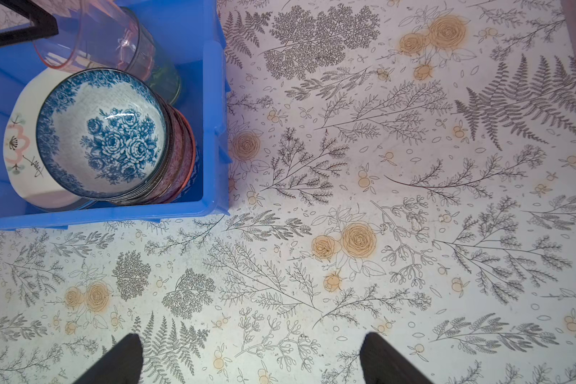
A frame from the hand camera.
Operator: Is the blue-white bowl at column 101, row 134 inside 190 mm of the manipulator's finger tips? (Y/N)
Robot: N
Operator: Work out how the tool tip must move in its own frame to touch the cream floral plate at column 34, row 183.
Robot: Go 30.9 cm left, 3.7 cm down and 26.8 cm forward.
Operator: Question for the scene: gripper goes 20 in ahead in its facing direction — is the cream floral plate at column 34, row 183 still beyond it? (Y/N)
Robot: N
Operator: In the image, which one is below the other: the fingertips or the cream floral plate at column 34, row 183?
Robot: In the image, the fingertips are below the cream floral plate at column 34, row 183.
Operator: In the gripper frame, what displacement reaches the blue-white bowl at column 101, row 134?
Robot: In the end effector's own frame, reaching the blue-white bowl at column 101, row 134 takes a move of 16.1 cm left, 3.8 cm up and 21.1 cm forward.
